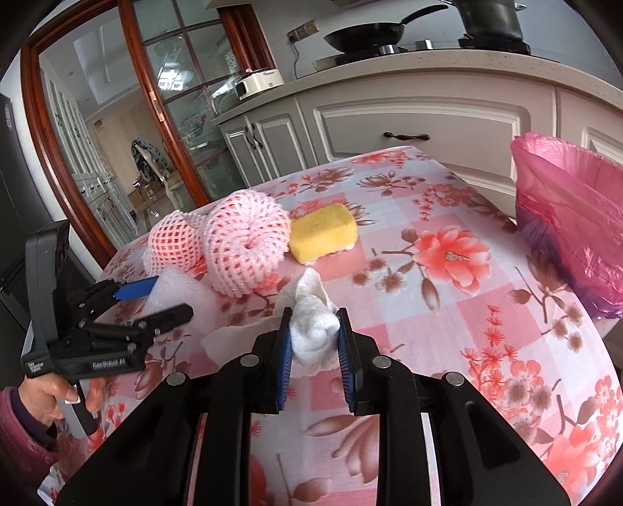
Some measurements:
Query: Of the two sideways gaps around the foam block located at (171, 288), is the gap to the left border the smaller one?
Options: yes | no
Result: yes
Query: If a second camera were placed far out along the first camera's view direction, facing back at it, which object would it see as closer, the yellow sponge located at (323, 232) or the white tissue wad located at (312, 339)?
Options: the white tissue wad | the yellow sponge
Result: the yellow sponge
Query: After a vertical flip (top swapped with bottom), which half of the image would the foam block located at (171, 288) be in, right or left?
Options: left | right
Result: left
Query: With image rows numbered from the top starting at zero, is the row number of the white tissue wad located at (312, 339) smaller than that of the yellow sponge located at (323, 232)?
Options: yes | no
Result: no
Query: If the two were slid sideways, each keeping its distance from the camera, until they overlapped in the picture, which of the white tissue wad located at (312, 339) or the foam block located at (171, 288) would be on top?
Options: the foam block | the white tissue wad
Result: the white tissue wad
